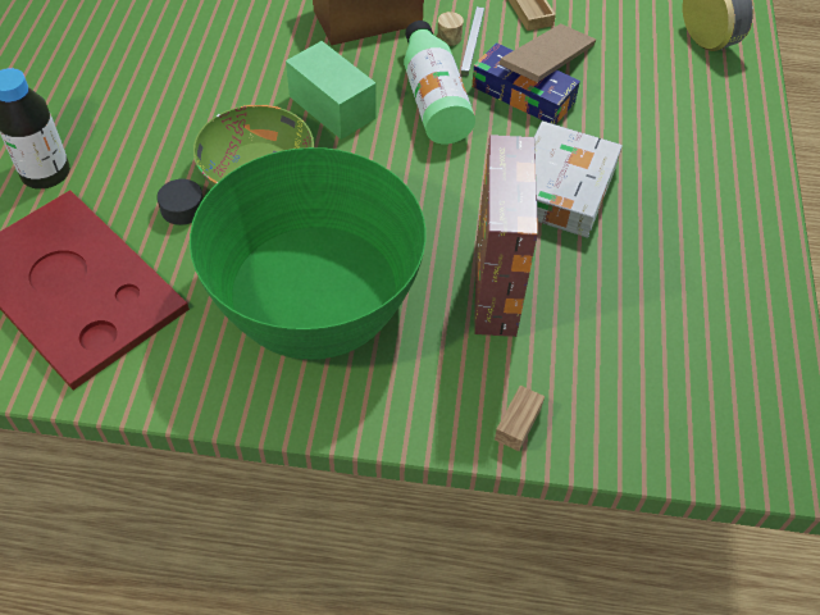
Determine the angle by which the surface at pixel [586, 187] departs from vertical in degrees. 90 deg
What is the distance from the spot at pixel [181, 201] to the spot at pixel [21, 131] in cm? 15.8 centimetres
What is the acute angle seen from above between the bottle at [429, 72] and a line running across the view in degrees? 78 deg
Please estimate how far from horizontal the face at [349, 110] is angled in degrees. 90 deg
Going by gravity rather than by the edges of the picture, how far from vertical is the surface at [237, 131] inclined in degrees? 41 deg
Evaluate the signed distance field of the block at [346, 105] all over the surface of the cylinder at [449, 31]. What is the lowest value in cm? 13.7 centimetres
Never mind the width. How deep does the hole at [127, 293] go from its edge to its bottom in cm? 0.5 centimetres
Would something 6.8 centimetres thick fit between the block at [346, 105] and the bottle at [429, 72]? nope
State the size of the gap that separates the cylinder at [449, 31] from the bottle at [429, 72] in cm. 1.6 centimetres
